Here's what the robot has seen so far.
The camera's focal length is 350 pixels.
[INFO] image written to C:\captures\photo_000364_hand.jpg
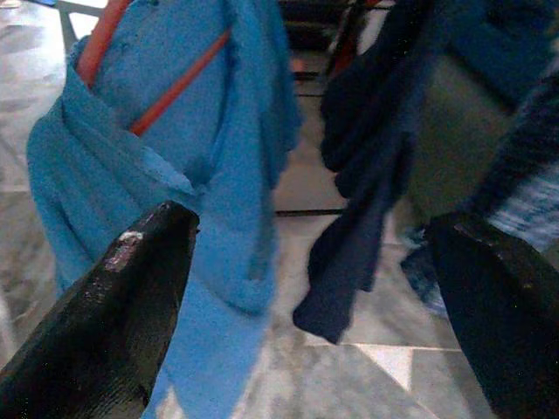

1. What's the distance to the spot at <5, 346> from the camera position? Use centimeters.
64.4 cm
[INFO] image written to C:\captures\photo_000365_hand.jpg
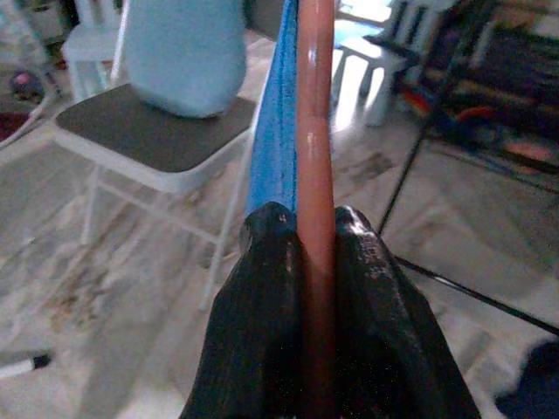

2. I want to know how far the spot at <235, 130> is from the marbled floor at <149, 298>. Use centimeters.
48.1 cm
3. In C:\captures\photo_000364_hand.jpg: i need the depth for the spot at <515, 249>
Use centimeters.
7.3 cm
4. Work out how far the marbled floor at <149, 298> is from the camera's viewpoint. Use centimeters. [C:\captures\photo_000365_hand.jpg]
89.6 cm
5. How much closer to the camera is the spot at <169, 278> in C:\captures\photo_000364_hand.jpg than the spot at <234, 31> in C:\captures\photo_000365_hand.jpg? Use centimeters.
58.8 cm
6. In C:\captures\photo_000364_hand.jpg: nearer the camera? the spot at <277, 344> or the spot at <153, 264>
the spot at <153, 264>
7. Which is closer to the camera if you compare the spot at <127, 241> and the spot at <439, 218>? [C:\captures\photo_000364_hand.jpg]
the spot at <127, 241>
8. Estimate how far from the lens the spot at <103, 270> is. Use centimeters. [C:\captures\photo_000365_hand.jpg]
93.8 cm
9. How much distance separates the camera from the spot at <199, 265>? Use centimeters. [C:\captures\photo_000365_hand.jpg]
97.5 cm
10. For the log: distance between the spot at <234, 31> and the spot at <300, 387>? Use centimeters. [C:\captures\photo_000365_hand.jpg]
71.1 cm
